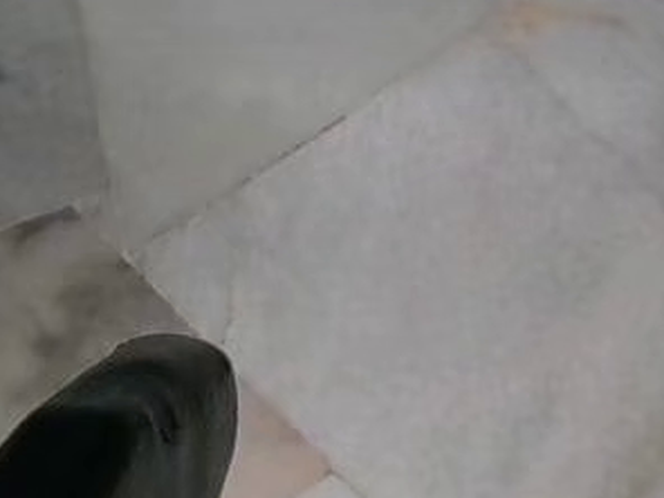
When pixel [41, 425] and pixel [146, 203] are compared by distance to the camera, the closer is pixel [41, 425].
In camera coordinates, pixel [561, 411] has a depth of 61.7 centimeters.
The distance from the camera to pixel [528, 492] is 63.1 centimeters.
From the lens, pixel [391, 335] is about 65.1 centimeters away.
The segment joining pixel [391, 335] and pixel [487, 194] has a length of 12.2 centimeters.
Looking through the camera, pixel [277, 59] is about 65.4 centimeters away.
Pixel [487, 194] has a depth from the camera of 61.6 centimeters.
